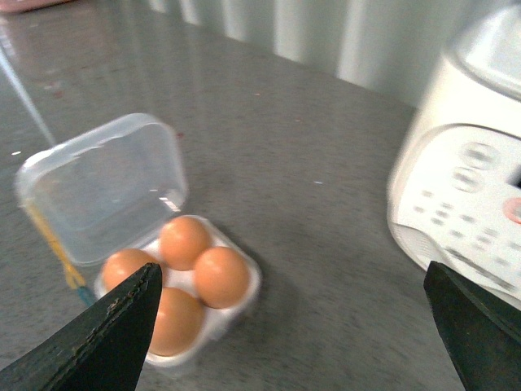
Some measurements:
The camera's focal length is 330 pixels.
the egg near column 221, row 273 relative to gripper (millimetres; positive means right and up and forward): (-36, -91, 97)
